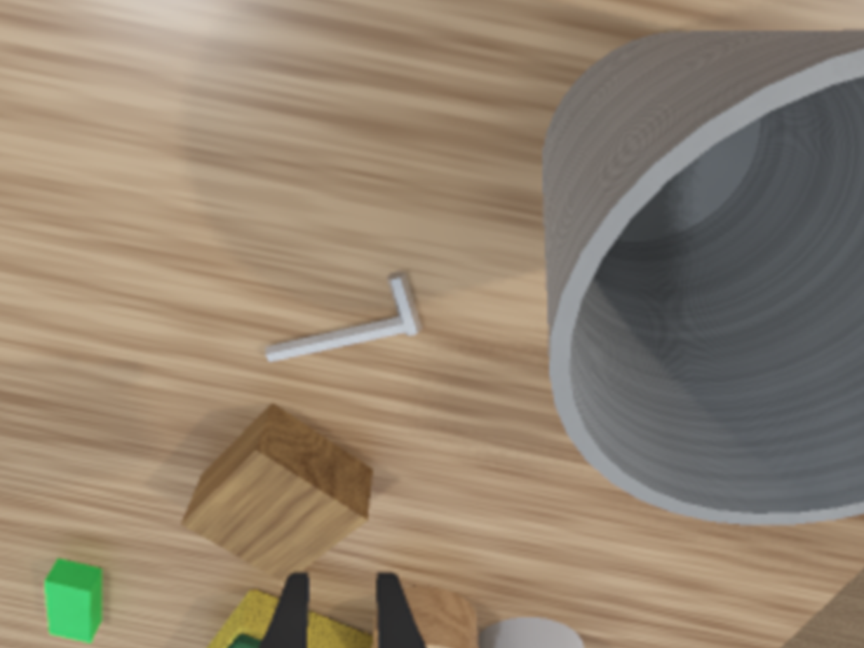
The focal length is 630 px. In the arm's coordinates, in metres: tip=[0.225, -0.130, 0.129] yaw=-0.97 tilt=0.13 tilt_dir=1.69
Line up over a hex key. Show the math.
Hex key: pixel (358, 334)
Spot straight below the gripper: (375, 338)
Error right in the image ≈ -0.006 m
Error up in the image ≈ 0.003 m
Image right, in the arm's axes = (cos(yaw), sin(yaw)) = (cos(-0.97), sin(-0.97)) = (0.565, -0.825)
Image up, in the arm's axes = (-sin(yaw), cos(yaw)) = (0.825, 0.565)
Move = error right × image right + error up × image up = -0.006 × (0.565, -0.825) + 0.003 × (0.825, 0.565) = (-0.001, 0.007) m
Goal = tip + move = (0.225, -0.130) + (-0.001, 0.007) = (0.224, -0.123) m
Length of the move = √((-0.001)² + 0.007²) = 0.007 m
Lined up already (within 0.02 m)? 0.007 < 0.02, so yes
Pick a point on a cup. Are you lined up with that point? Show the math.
Cup: pixel (757, 271)
Spot straight below the gripper: (375, 338)
Error right in the image ≈ 0.093 m
Error up in the image ≈ 0.044 m
Image right, in the arm's axes = (cos(yaw), sin(yaw)) = (cos(-0.97), sin(-0.97)) = (0.565, -0.825)
Image up, in the arm's axes = (-sin(yaw), cos(yaw)) = (0.825, 0.565)
Move = error right × image right + error up × image up = 0.093 × (0.565, -0.825) + 0.044 × (0.825, 0.565) = (0.089, -0.052) m
Goal = tip + move = (0.225, -0.130) + (0.089, -0.052) = (0.314, -0.182) m
Length of the move = √(0.089² + (-0.052)²) = 0.103 m
Lined up (within 0.02 m)? 0.103 ≥ 0.02, so no
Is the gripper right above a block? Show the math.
Block: pixel (280, 496)
Spot straight below the gripper: (375, 338)
Error right in the image ≈ -0.030 m
Error up in the image ≈ -0.055 m
Image right, in the arm's axes = (cos(yaw), sin(yaw)) = (cos(-0.97), sin(-0.97)) = (0.565, -0.825)
Image up, in the arm's axes = (-sin(yaw), cos(yaw)) = (0.825, 0.565)
Move = error right × image right + error up × image up = -0.030 × (0.565, -0.825) + (-0.055) × (0.825, 0.565) = (-0.062, -0.006) m
Goal = tip + move = (0.225, -0.130) + (-0.062, -0.006) = (0.163, -0.136) m
Length of the move = √((-0.062)² + (-0.006)²) = 0.062 m
Lined up (within 0.02 m)? 0.062 ≥ 0.02, so no
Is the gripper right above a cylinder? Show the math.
Cylinder: pixel (444, 637)
Spot straight below the gripper: (375, 338)
Error right in the image ≈ 0.035 m
Error up in the image ≈ -0.133 m
Image right, in the arm's axes = (cos(yaw), sin(yaw)) = (cos(-0.97), sin(-0.97)) = (0.565, -0.825)
Image up, in the arm's axes = (-sin(yaw), cos(yaw)) = (0.825, 0.565)
Move = error right × image right + error up × image up = 0.035 × (0.565, -0.825) + (-0.133) × (0.825, 0.565) = (-0.090, -0.104) m
Goal = tip + move = (0.225, -0.130) + (-0.090, -0.104) = (0.135, -0.234) m
Length of the move = √((-0.090)² + (-0.104)²) = 0.138 m
Lined up (within 0.02 m)? 0.138 ≥ 0.02, so no
